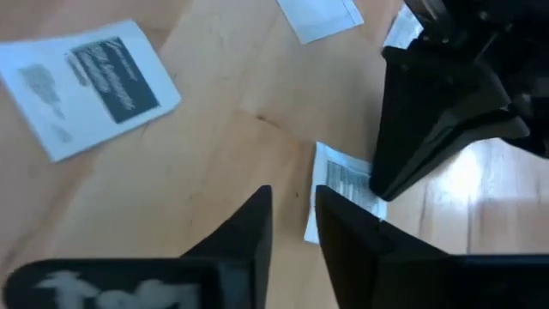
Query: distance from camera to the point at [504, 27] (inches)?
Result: Depth: 4.5 inches.
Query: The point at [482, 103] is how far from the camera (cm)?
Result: Its depth is about 12.7 centimeters.
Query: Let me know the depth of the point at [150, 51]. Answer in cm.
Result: 13.1 centimeters.
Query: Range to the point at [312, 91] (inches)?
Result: 6.5 inches, roughly.
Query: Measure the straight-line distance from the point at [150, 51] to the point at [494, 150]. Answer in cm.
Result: 25.6 centimeters or so.
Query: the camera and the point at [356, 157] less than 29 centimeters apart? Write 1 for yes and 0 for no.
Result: 1
